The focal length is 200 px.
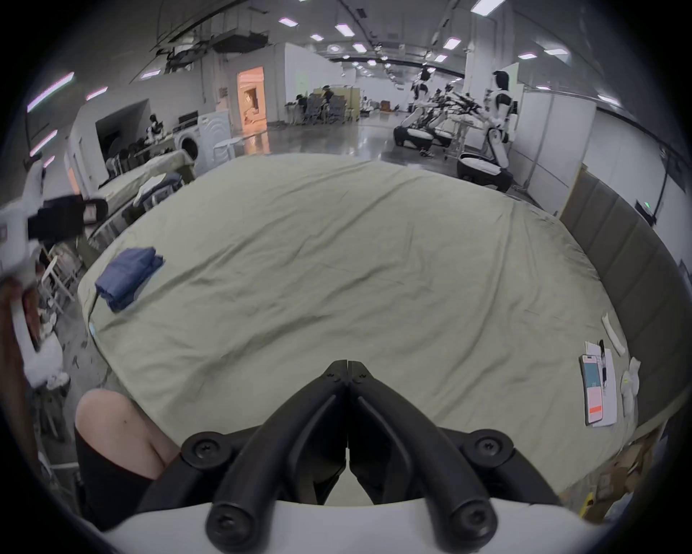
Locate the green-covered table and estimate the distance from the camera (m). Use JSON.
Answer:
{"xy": [336, 245], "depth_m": 0.429}

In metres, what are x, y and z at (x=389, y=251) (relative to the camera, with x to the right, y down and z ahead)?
(0.091, -0.053, 0.419)

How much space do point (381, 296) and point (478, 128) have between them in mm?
3889

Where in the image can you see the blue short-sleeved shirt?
[126,277]

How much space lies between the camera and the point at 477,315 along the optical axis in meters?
0.31

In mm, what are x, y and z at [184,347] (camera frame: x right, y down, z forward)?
(-261, 114, 252)

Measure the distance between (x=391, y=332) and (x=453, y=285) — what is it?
0.17m

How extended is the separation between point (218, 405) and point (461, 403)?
329 mm

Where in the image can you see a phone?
(592, 390)

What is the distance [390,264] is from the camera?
39.2 centimetres

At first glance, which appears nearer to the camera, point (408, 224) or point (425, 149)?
point (408, 224)

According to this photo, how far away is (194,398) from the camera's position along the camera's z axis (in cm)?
20.4

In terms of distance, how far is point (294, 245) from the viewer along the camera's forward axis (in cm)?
42.5

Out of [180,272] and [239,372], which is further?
[180,272]

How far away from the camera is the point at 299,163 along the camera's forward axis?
0.85 meters

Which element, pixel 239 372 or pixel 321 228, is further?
pixel 321 228

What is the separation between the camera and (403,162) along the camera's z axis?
256.8cm

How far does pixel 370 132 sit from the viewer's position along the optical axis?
4369 millimetres

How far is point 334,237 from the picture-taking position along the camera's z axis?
44.5cm

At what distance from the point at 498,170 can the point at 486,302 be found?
245.3cm
